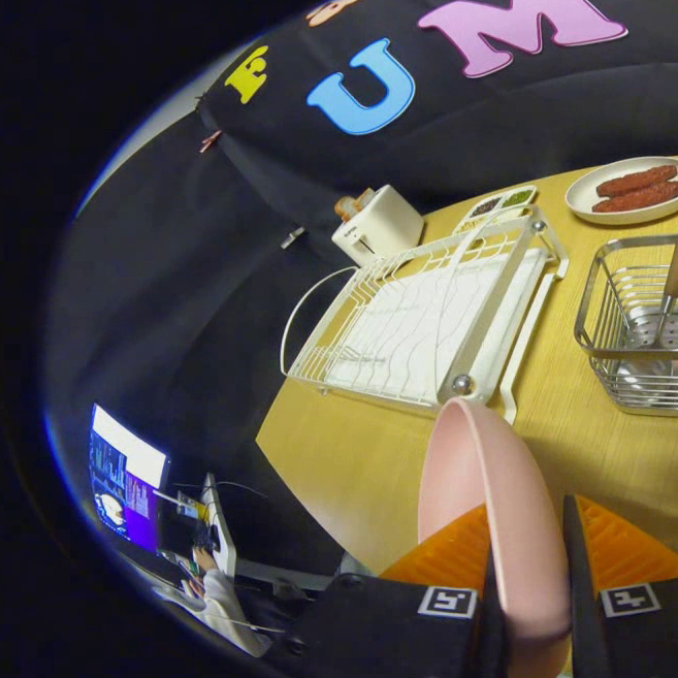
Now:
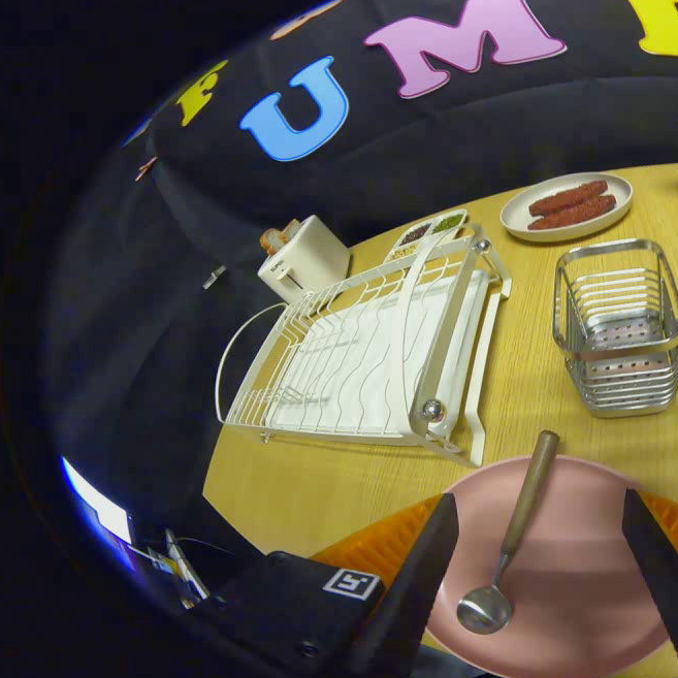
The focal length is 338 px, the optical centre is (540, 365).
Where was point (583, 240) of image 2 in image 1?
[645, 226]
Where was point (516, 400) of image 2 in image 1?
[553, 380]
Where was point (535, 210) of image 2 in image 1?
[602, 191]
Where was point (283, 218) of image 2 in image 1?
[358, 186]
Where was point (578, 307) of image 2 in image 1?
[619, 298]
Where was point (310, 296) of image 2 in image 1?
[380, 261]
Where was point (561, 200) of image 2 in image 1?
[629, 183]
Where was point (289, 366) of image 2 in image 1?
[353, 326]
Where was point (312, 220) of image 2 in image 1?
[386, 189]
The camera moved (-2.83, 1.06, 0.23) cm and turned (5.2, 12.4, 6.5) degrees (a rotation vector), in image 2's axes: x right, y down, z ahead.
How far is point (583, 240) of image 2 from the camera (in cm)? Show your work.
Match in image 1: (645, 226)
Lens distortion: too large to triangulate
Depth ≈ 39.2 cm
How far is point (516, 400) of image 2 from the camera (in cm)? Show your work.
Match in image 1: (553, 380)
Lens distortion: small
With the camera's turn undone = (553, 380) rotated by (-5.2, -12.4, -6.5) degrees = (483, 414)
Disparity in x = 483 - 516 = -33 px
Pixels from centre = 483 - 540 = -57 px
Depth = (focal length · move right - pixels from centre · move ahead) / disparity = (338 · (-2.83) - (-57) · 0.23) / (-33) = (-956.54 - (-13.11)) / (-33) = -943.43 / (-33) = 28.6 cm
